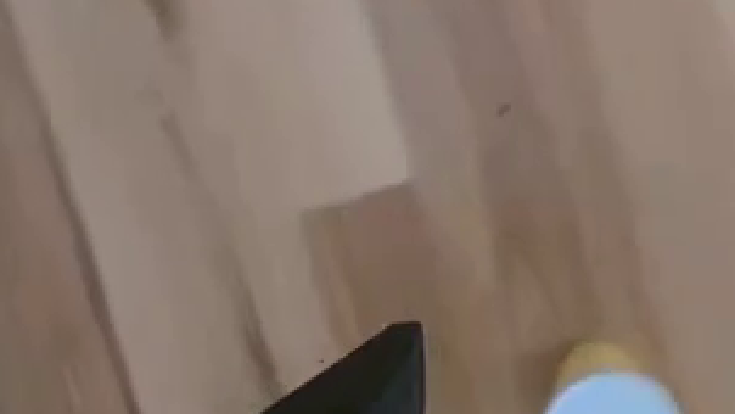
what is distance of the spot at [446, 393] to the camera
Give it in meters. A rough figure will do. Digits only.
0.20
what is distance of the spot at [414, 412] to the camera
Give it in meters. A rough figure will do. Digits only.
0.10
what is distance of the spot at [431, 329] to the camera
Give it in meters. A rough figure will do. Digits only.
0.21
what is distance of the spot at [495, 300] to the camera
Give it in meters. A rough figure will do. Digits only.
0.20
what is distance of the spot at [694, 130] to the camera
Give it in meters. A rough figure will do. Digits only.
0.19
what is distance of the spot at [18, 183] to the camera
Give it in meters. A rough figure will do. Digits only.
0.24
